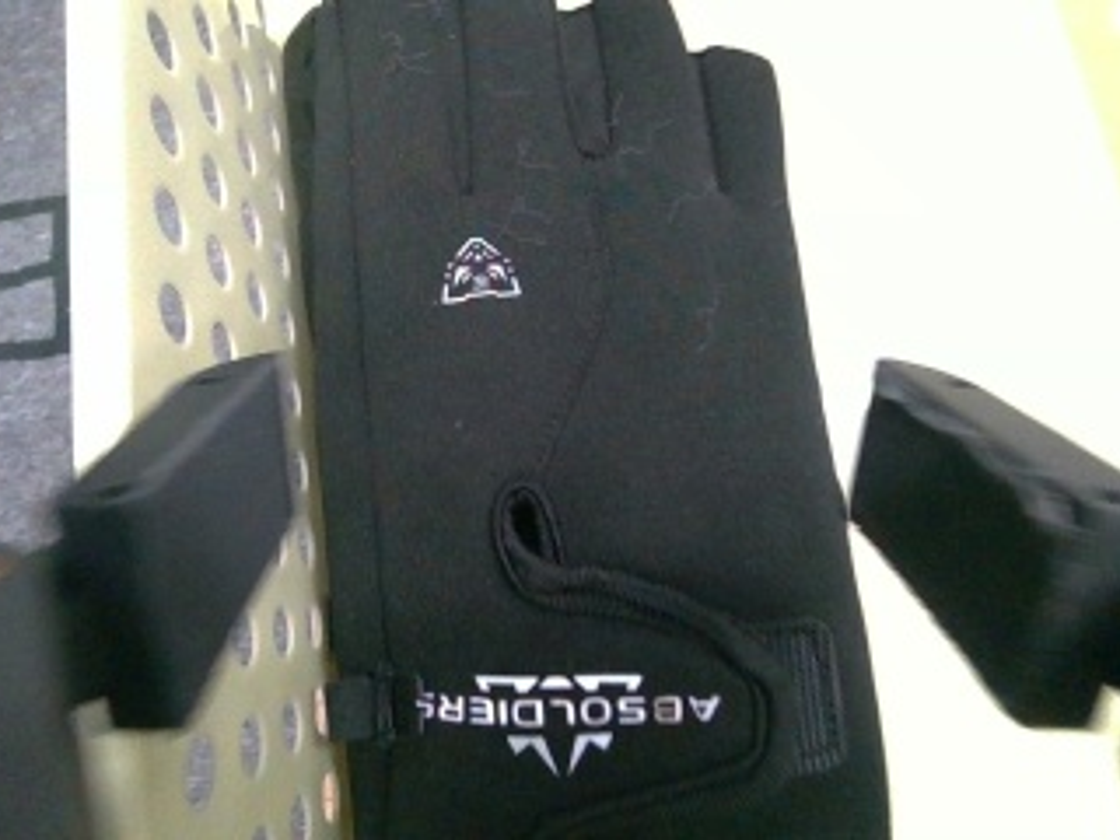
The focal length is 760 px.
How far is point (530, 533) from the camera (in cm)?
13.3
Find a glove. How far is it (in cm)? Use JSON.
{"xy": [600, 631], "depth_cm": 12.7}
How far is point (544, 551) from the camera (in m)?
0.13
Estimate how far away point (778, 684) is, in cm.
12.6
